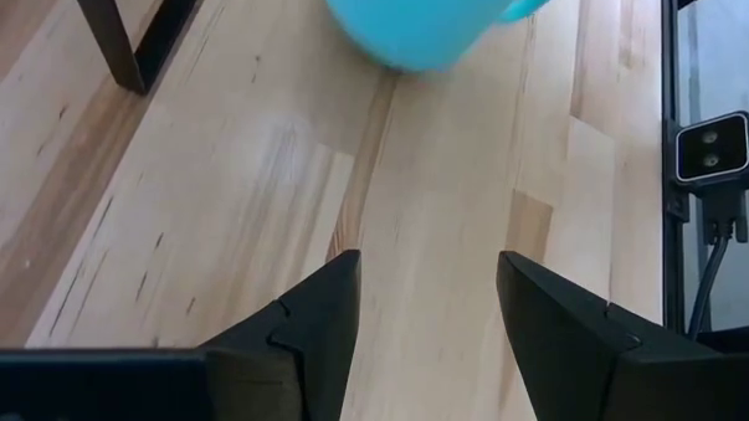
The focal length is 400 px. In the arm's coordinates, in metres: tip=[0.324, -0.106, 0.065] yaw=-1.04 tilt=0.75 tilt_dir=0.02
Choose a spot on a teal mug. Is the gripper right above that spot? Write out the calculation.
Teal mug: pixel (415, 16)
Going straight down, the gripper lands at: (346, 291)
Error right in the image ≈ 0.007 m
Error up in the image ≈ 0.106 m
Image right, in the arm's axes = (cos(yaw), sin(yaw)) = (cos(-1.04), sin(-1.04)) = (0.506, -0.862)
Image up, in the arm's axes = (-sin(yaw), cos(yaw)) = (0.862, 0.506)
Move = error right × image right + error up × image up = 0.007 × (0.506, -0.862) + 0.106 × (0.862, 0.506) = (0.095, 0.048) m
Target = tip + move = (0.324, -0.106) + (0.095, 0.048) = (0.419, -0.058) m
Distance to move = √(0.095² + 0.048²) = 0.106 m
Lined up (within 0.02 m)? 0.106 ≥ 0.02, so no
